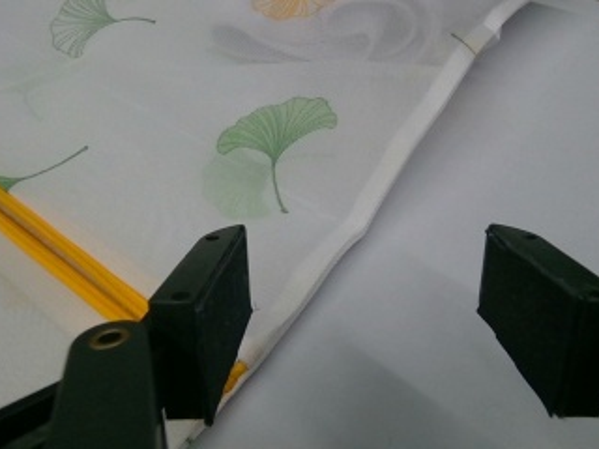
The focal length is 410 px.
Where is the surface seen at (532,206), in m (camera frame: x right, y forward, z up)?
(0.102, 0.170, 0.008)

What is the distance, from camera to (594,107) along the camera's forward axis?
219 millimetres

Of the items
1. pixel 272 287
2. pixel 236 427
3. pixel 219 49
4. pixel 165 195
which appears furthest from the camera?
pixel 219 49

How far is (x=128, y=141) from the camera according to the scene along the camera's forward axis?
0.664 ft

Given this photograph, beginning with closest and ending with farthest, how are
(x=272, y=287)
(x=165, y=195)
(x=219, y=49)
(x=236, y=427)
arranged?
(x=236, y=427)
(x=272, y=287)
(x=165, y=195)
(x=219, y=49)

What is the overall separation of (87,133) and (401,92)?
0.153 meters

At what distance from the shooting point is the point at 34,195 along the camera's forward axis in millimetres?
181

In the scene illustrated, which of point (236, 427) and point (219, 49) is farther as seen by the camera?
point (219, 49)

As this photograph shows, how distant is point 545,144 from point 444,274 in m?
0.104

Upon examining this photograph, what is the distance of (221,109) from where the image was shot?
21.1 centimetres

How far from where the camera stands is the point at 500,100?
8.72 inches

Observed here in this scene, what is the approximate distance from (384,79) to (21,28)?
24.3 cm

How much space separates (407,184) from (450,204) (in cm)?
2.1

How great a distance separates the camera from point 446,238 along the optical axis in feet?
0.522

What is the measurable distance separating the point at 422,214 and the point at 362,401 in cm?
8.1

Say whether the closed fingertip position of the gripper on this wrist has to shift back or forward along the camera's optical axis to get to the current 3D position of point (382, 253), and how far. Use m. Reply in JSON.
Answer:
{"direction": "forward", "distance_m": 0.043}

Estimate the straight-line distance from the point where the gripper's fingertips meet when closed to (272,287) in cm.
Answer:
4.4

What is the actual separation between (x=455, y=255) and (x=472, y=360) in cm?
4.2

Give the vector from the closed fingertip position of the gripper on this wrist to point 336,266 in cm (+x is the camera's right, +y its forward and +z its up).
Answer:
(-0.4, 4.0, -0.7)

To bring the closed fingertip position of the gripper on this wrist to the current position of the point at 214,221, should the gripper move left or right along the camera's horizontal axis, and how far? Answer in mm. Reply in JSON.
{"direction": "left", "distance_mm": 51}

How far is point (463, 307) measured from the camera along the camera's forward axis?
0.458 feet

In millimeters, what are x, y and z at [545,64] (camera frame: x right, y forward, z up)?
(158, 248, 103)

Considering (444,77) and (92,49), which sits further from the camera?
(92,49)

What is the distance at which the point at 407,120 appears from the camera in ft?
0.572

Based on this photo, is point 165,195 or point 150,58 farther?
point 150,58

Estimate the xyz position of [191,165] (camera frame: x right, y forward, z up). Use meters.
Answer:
(-0.048, 0.187, 0.027)

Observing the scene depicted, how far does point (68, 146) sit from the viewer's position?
200 mm
